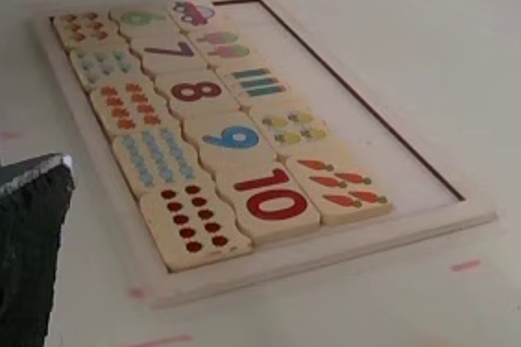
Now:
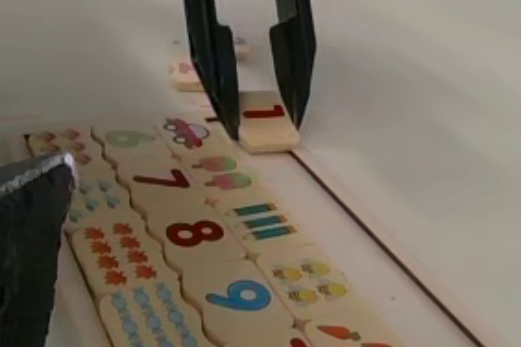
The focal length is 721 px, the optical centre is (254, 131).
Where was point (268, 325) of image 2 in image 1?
[255, 159]
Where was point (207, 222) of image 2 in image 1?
[208, 83]
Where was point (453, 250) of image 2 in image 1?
[429, 107]
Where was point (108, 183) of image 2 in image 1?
[122, 53]
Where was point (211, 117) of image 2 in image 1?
[217, 0]
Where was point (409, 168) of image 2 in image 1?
[397, 42]
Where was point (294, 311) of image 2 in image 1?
[278, 149]
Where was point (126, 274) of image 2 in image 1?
[135, 121]
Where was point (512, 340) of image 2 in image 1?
[471, 175]
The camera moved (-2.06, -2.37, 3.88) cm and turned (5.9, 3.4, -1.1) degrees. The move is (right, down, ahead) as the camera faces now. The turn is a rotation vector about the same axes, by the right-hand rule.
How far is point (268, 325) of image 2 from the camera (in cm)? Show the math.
Same point in image 1: (255, 159)
Lens distortion: small
Without the rotation = (255, 159) rotated by (-5.9, -3.4, 1.1) degrees = (211, 234)
Disparity in y = 234 − 325 = -91 px
Pixels from centre = 234 − 131 = 103 px
Depth = (focal length × move down − pixels from centre × move ahead) ÷ disparity = (721 × (-2.37) − 103 × 3.88) ÷ (-91) = (-1708.77 − 399.64) ÷ (-91) = -2108.41 ÷ (-91) = 23.2 cm
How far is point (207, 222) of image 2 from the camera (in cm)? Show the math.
Same point in image 1: (208, 83)
Lens distortion: small
Without the rotation = (208, 83) rotated by (-5.9, -3.4, 1.1) degrees = (165, 156)
Disparity in y = 156 − 222 = -66 px
Pixels from centre = 156 − 131 = 25 px
Depth = (focal length × move down − pixels from centre × move ahead) ÷ disparity = (721 × (-2.37) − 25 × 3.88) ÷ (-66) = (-1708.77 − 97) ÷ (-66) = -1805.77 ÷ (-66) = 27.4 cm
